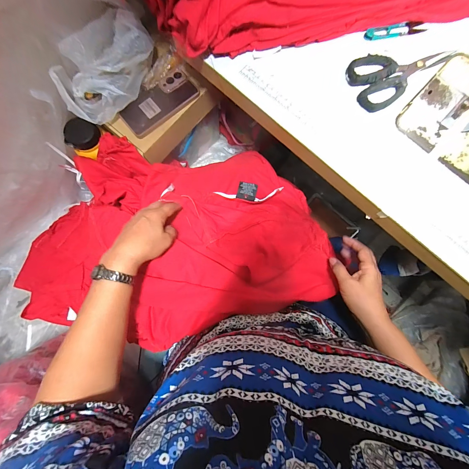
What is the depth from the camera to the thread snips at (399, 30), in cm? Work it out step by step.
Opposite edges: (364, 39), (426, 29)
Physical size across the view ≈ 10.3 cm
Size in pixels = √((426 − 364)² + (39 − 29)²) = 63 px
Focal length ≈ 240 px
Distance = focal length × physical size ÷ size in pixels = 240 × 10.3 ÷ 63 = 39.2 cm
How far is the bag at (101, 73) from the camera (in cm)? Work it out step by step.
Opposite edges: (61, 96), (151, 37)
Physical size across the view ≈ 20.5 cm
Size in pixels = √((151 − 61)² + (96 − 37)²) = 108 px
Distance = focal length × physical size ÷ size in pixels = 240 × 20.5 ÷ 108 = 45.6 cm
